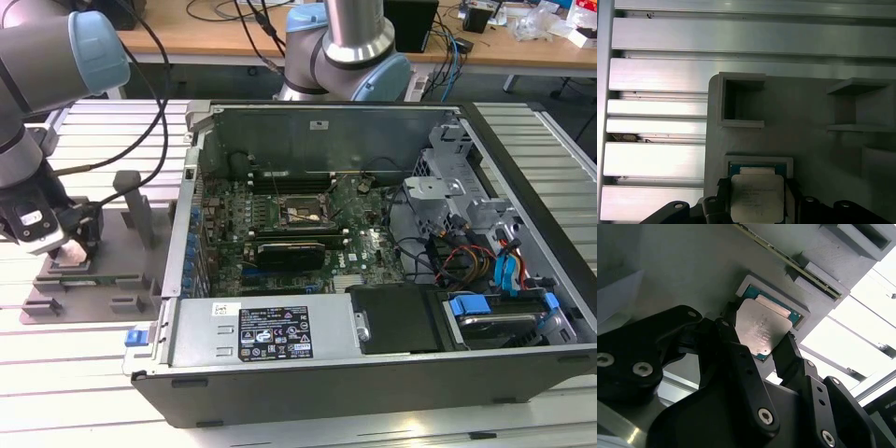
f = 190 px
- what's the real distance the plate at (807, 140) to the cpu at (756, 198)
(in cm)
- around 6.7 centimeters
- Give me the depth of the plate at (807, 140). (in cm)
- around 16.6 centimeters
- Which one is closer up, the cpu at (756, 198) or the point at (668, 150)?
- the cpu at (756, 198)
- How far does the camera sit from the point at (773, 67)? (in cm)
- around 17.6 centimeters
- i need the depth for the point at (625, 116)
(in cm)
- around 17.3 centimeters
- depth from camera for the point at (694, 16)
(in cm)
- around 17.8 centimeters
- Does the camera see the point at (731, 22) from a shorter distance than the point at (739, 179)? Reply YES or NO.
- NO
